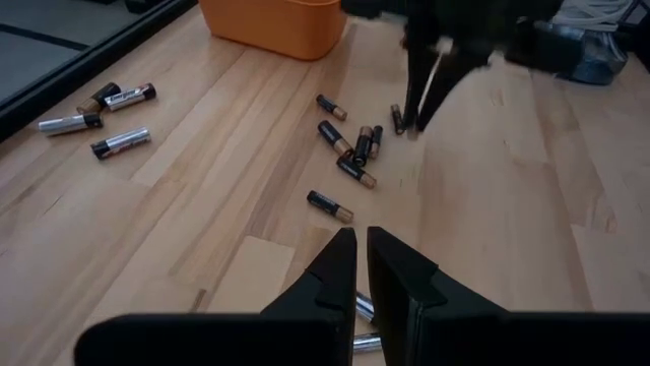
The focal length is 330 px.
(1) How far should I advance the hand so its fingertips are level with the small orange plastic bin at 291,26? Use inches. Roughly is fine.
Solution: 14 in
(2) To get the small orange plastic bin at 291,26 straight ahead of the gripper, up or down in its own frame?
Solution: up
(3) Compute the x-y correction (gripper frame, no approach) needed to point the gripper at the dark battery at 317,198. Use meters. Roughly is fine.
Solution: 0.02 m left and 0.05 m down
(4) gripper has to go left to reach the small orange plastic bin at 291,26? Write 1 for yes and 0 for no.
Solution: 1
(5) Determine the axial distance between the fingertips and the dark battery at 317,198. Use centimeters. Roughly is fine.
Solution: 17 cm
